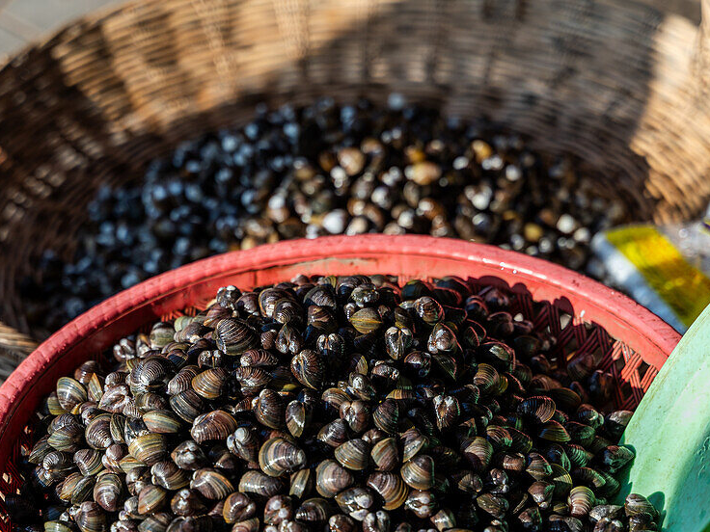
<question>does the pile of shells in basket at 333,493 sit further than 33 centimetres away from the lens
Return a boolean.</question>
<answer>True</answer>
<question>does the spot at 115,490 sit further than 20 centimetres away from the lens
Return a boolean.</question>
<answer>True</answer>
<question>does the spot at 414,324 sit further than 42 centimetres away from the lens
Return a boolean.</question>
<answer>True</answer>
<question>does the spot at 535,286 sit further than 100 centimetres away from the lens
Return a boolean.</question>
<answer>False</answer>
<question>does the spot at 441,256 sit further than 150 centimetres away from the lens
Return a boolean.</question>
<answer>False</answer>
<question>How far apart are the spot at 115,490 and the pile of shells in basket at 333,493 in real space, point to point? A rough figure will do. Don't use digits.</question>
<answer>Eleven centimetres</answer>
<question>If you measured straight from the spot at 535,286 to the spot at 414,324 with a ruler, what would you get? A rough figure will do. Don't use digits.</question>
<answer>Ten centimetres</answer>
